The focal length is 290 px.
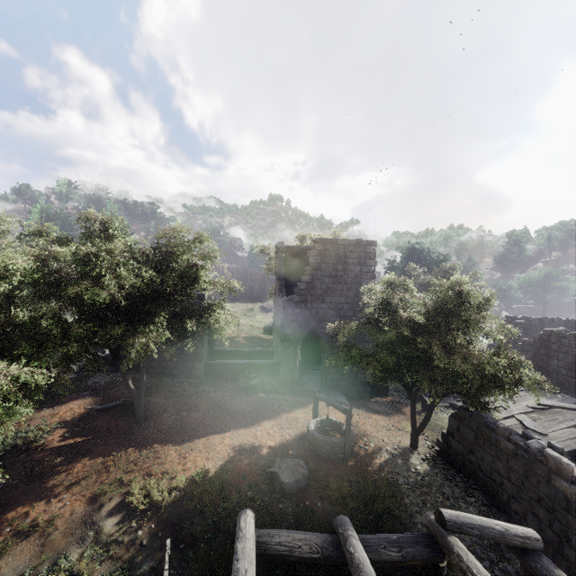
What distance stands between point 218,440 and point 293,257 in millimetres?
15179

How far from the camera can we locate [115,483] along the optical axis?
9164mm

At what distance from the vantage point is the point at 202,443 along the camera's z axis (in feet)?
36.6

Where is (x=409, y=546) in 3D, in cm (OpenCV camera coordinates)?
(280, 593, 661)

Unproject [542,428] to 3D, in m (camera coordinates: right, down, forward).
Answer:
(10.34, 5.73, 11.71)

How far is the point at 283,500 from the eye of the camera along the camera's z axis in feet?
30.5

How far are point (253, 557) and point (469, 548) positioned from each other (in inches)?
284

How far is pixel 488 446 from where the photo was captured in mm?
10117

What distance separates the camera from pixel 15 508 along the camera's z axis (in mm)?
8297

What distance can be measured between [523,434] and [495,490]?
7.42 feet

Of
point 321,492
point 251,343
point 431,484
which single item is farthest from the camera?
point 251,343

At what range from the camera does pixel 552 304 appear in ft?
246

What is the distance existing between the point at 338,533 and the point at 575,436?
1102 cm

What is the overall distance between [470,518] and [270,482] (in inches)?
235

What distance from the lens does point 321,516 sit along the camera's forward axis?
9000mm

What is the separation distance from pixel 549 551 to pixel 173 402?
14126 mm

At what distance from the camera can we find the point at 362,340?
1883cm

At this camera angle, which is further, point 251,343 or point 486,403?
point 251,343

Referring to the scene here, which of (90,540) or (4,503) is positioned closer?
(90,540)

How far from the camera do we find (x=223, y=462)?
10.4 m

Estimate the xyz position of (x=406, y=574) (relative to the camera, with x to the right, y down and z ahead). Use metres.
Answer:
(3.19, 7.72, 7.76)

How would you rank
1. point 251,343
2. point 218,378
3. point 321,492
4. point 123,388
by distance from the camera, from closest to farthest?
point 321,492, point 123,388, point 218,378, point 251,343

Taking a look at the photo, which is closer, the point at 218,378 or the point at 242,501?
the point at 242,501
